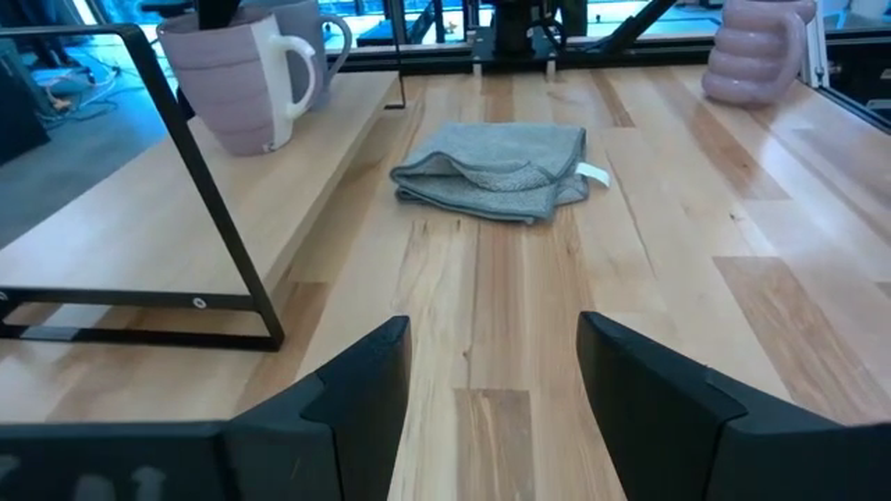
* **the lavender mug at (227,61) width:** 10.4 centimeters.
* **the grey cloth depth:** 38.9 centimeters.
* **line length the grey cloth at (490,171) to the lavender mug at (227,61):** 21.9 centimeters.
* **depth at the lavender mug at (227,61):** 32.8 centimeters.
